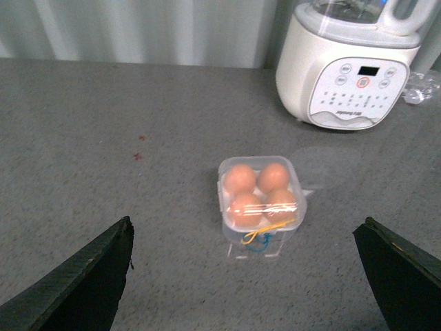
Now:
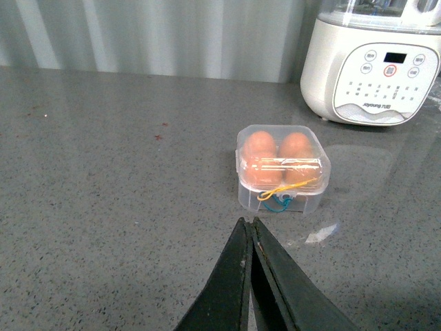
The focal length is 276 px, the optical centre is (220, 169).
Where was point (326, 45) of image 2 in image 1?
[302, 52]
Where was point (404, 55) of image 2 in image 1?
[377, 68]
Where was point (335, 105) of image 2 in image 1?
[310, 112]
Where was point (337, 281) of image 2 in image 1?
[311, 312]
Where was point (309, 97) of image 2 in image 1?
[284, 99]
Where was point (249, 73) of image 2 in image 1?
[223, 59]
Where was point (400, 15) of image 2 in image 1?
[375, 21]
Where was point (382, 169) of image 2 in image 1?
[351, 181]
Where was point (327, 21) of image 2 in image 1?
[304, 25]
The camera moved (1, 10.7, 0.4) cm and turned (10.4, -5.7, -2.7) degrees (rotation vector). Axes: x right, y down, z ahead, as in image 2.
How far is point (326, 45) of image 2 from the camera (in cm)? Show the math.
Match in image 1: (302, 52)
Lens distortion: small
With the camera's turn undone = (302, 52) rotated by (-10.4, 5.7, 2.7) degrees = (331, 109)
Shift in y = 109 - 45 = 64 px
Pixels from centre = 109 - 169 = -60 px
Depth = (focal length × move down - pixels from centre × move ahead) / shift = (276 × 10.7 - (-60) × 0.4) / 64 = (2953.2 - (-24)) / 64 = 2977.2 / 64 = 46.5 cm
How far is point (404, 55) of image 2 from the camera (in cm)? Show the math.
Match in image 1: (377, 68)
Lens distortion: small
With the camera's turn undone = (377, 68) rotated by (-10.4, 5.7, 2.7) degrees = (411, 125)
Shift in y = 125 - 55 = 70 px
Pixels from centre = 125 - 169 = -44 px
Depth = (focal length × move down - pixels from centre × move ahead) / shift = (276 × 10.7 - (-44) × 0.4) / 70 = (2953.2 - (-17.6)) / 70 = 2970.8 / 70 = 42.4 cm
